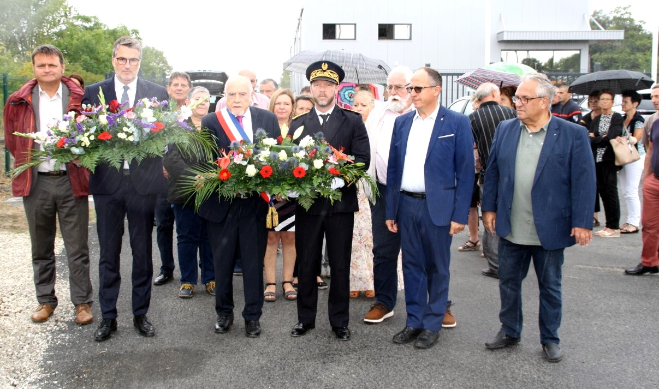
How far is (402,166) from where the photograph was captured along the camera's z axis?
16.1 feet

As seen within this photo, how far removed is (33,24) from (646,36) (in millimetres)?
63107

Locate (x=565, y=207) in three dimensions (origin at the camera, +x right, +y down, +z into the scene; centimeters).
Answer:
(178, 10, 445)

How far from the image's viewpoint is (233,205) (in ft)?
16.1

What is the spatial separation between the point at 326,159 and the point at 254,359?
163 centimetres

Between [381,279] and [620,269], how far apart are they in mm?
3335

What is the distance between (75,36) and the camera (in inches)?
1875

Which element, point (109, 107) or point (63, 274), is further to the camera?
point (63, 274)

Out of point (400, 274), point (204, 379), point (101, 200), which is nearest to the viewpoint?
point (204, 379)

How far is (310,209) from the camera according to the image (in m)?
4.90

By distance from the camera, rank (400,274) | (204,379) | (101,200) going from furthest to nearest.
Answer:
(400,274) > (101,200) > (204,379)

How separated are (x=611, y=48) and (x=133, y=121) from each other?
66373mm

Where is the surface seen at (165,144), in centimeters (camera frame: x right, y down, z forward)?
(-129, -39, 461)

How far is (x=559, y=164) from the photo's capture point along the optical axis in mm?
4398

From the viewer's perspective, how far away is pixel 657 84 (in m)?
7.87

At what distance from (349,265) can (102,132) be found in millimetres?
2260

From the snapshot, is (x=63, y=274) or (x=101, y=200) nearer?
(x=101, y=200)

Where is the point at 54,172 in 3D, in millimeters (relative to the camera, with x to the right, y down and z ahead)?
(-2452, -199, 5234)

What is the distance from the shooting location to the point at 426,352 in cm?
466

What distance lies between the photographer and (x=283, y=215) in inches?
245

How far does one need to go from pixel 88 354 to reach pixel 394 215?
8.86 feet

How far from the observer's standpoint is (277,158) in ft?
14.7
